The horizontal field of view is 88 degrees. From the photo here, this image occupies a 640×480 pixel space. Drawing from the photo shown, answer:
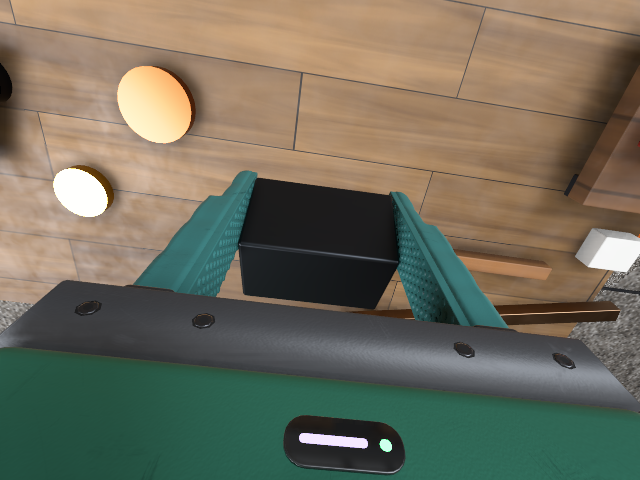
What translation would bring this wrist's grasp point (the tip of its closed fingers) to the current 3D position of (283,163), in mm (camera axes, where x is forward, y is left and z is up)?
(226, 49, 75)

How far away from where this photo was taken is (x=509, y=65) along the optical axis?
375mm

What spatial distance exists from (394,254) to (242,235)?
7.5cm

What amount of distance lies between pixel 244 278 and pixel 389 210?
88 millimetres

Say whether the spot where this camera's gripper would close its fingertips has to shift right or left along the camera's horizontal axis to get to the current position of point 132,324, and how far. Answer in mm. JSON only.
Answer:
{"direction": "left", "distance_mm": 40}

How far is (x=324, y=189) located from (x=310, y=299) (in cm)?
6.4

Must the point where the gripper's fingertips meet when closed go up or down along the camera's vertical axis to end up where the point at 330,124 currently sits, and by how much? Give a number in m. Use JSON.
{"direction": "up", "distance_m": 0.118}

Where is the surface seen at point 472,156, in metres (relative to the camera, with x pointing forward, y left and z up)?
(0.426, -0.197, 0.108)

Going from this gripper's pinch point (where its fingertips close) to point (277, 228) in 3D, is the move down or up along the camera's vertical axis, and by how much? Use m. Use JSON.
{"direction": "down", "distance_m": 0.020}

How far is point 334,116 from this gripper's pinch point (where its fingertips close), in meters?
0.234

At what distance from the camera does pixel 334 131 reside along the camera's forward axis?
0.412 meters

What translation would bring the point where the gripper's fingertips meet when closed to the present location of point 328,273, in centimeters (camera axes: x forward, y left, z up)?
(-3.5, -0.3, -4.3)

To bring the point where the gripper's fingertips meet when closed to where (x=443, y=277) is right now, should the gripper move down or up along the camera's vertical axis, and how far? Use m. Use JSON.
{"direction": "down", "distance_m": 0.039}

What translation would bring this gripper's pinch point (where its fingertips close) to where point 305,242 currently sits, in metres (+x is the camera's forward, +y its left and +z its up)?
(-0.045, 0.008, -0.026)

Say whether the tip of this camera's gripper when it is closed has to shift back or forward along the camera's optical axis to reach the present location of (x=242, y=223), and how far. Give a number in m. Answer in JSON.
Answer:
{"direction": "back", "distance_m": 0.042}

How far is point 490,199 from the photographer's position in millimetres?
454

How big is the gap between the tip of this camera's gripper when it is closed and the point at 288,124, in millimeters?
237

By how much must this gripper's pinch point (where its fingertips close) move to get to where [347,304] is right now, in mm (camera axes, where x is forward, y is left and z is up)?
(-11, -15, -63)

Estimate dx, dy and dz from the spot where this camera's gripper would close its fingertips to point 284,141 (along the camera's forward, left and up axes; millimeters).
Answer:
(212, 46, 100)

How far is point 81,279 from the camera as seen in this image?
0.526m
